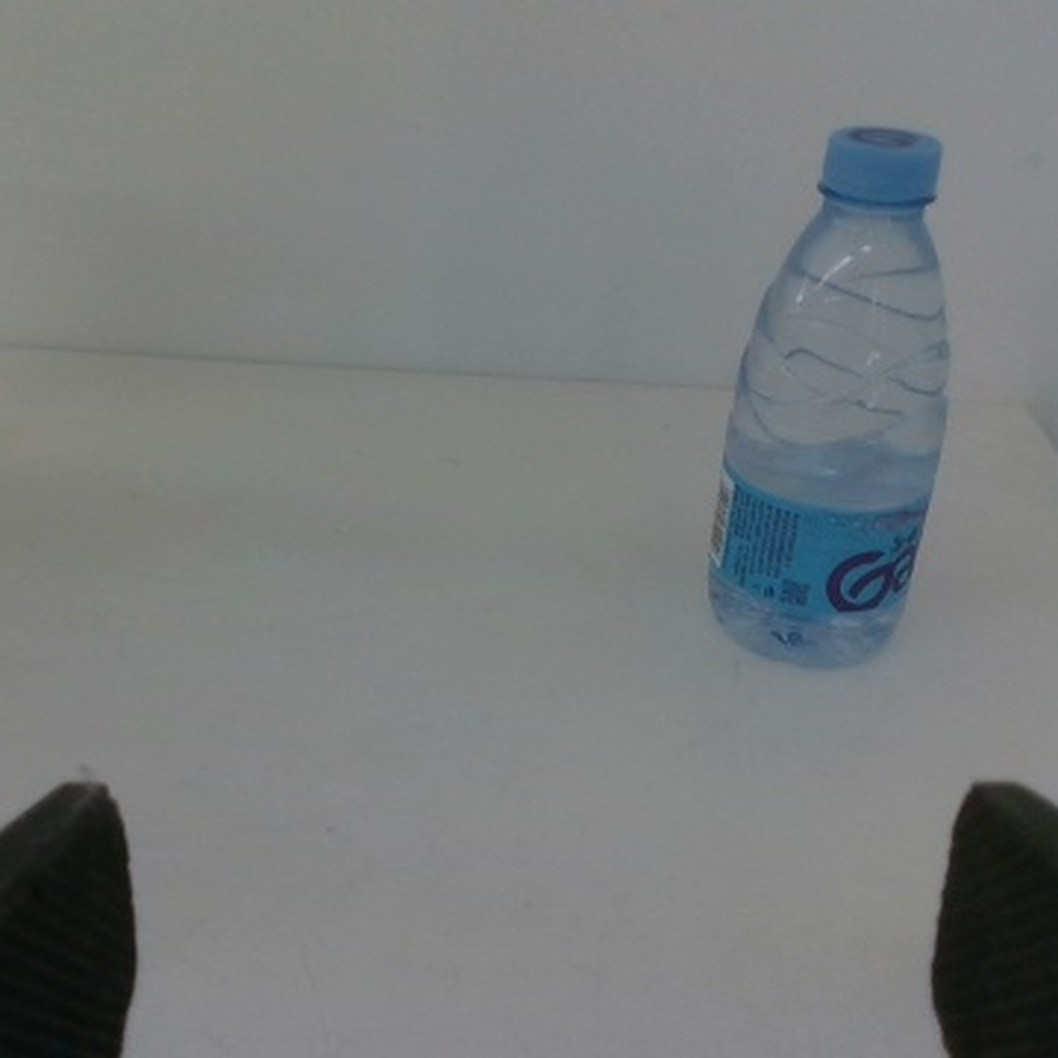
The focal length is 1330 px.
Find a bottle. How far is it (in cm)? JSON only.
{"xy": [836, 421], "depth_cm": 38.6}
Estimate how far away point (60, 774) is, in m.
0.374
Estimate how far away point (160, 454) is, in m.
0.550
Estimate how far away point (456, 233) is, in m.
0.605
